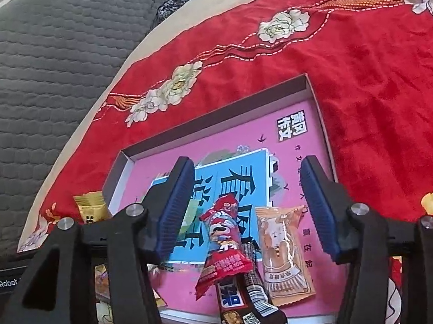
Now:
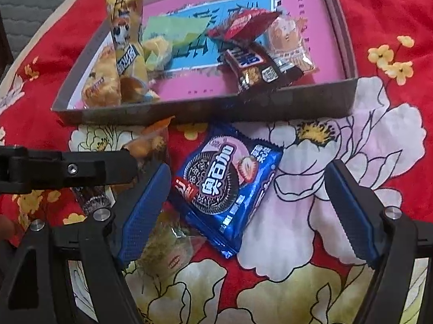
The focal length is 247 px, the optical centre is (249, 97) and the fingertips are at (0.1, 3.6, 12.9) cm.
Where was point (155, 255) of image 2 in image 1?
out of view
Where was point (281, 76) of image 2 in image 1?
[263, 322]
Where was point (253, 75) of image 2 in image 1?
[235, 320]
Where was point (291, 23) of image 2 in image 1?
[282, 228]
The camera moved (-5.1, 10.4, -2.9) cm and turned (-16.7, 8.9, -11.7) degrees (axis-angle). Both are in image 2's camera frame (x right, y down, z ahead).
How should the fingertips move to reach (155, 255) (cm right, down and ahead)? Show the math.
Match in image 1: out of view, so can't triangulate
Depth by eye ≈ 11.8 cm
Right of the camera ≈ -5.7 cm
Down from the camera ≈ 9.5 cm
From the fingertips = (right, down, depth) - fingertips = (-5.7, 9.5, 11.8) - (0.1, 3.6, 12.9) = (-5.8, 5.9, -1.1) cm
Between the fingers? no
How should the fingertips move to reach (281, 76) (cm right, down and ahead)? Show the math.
Match in image 1: (263, 322)
Lens distortion: too large to triangulate
Depth by eye ≈ 15.3 cm
Right of the camera = (x - centre x) · depth / focal length = (281 - 249) · 15.3 / 247 = 2.0 cm
Down from the camera = (y - centre y) · depth / focal length = (76 - 97) · 15.3 / 247 = -1.3 cm
From the fingertips = (right, down, depth) - fingertips = (2.0, -1.3, 15.3) - (0.1, 3.6, 12.9) = (1.9, -4.9, 2.4) cm
Between the fingers? no
